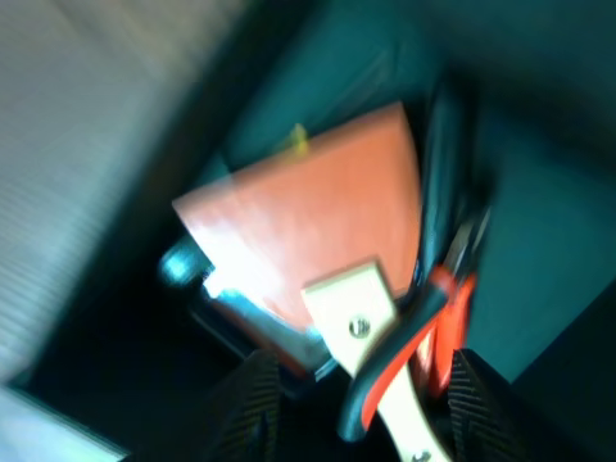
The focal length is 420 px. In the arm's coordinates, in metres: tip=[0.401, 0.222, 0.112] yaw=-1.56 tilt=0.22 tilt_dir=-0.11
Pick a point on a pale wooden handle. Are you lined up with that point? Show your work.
Pale wooden handle: pixel (348, 299)
Going straight down, the gripper lands at: (358, 272)
Error right in the image ≈ -0.004 m
Error up in the image ≈ -0.012 m
Image right, in the arm's axes = (cos(yaw), sin(yaw)) = (cos(-1.56), sin(-1.56)) = (0.011, -1.000)
Image up, in the arm's axes = (-sin(yaw), cos(yaw)) = (1.000, 0.011)
Move = error right · image right + error up · image up = -0.004 · (0.011, -1.000) + (-0.012) · (1.000, 0.011) = (-0.012, 0.004) m
Target = tip + move = (0.401, 0.222) + (-0.012, 0.004) = (0.389, 0.226) m
Length of the move = √((-0.012)² + 0.004²) = 0.013 m
Lined up (within 0.02 m)? 0.013 < 0.02, so yes
